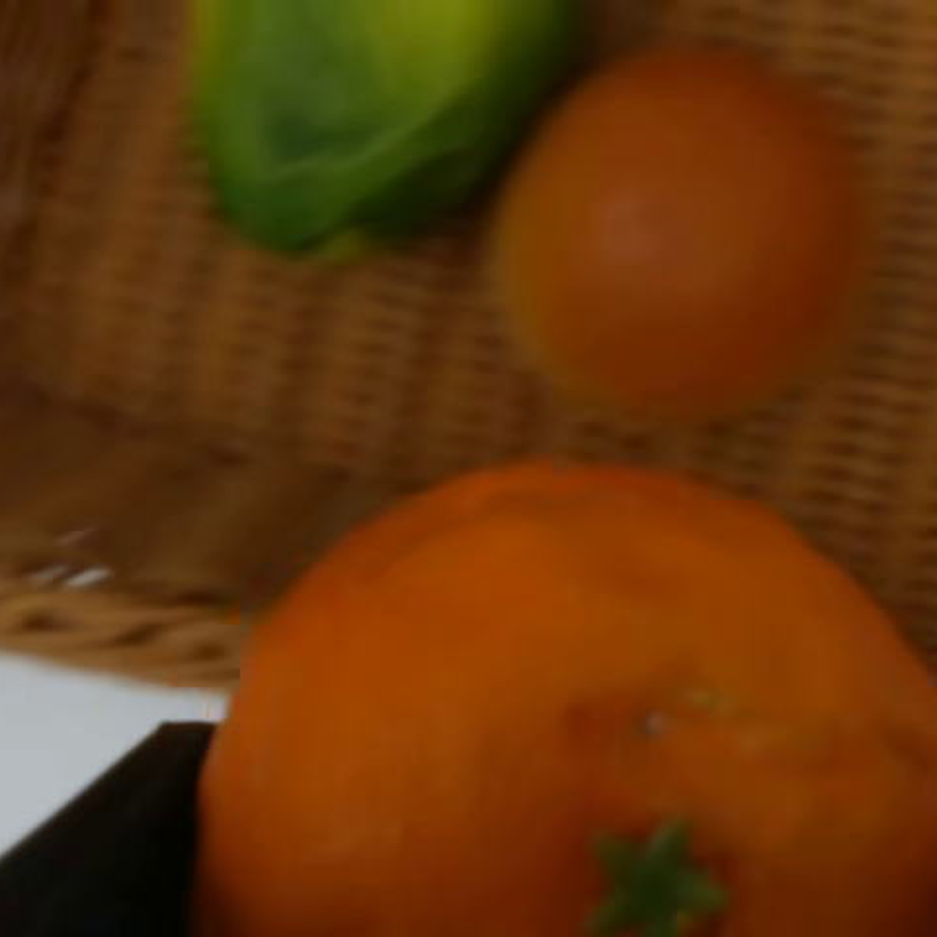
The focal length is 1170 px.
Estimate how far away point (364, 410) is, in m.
0.241
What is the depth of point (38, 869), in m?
0.090
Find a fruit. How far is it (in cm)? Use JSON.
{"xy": [676, 239], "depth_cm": 19.2}
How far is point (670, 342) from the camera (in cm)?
19.8
